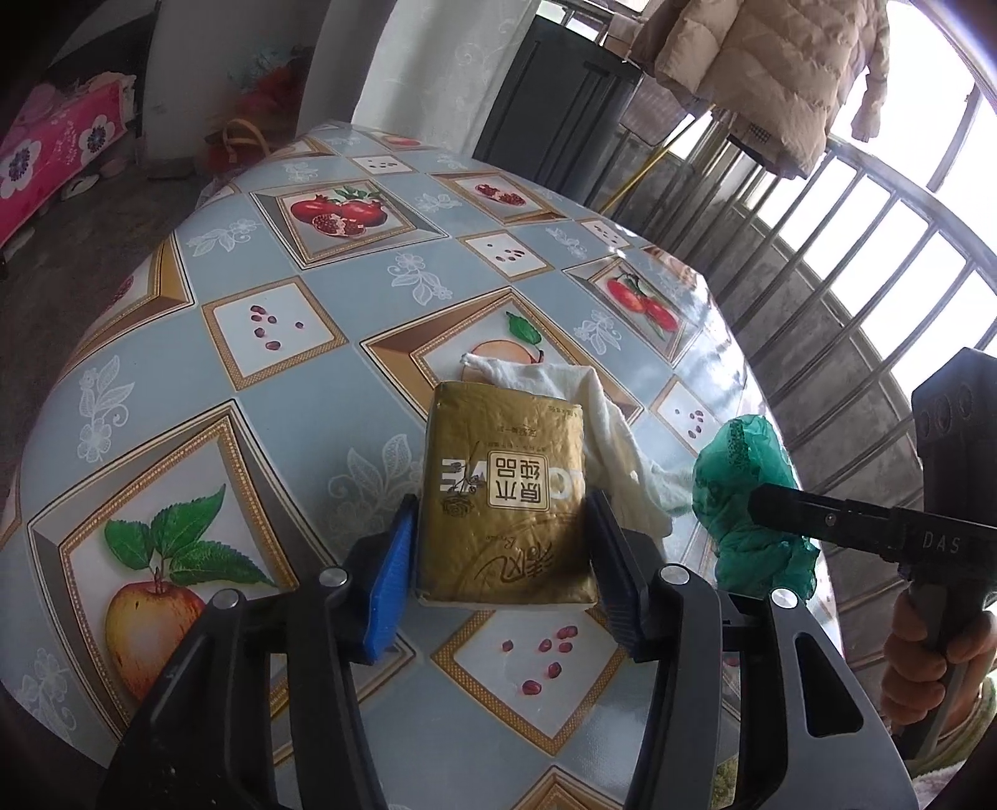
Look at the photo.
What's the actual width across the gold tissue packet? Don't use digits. Five centimetres
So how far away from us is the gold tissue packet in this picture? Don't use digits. Eleven centimetres
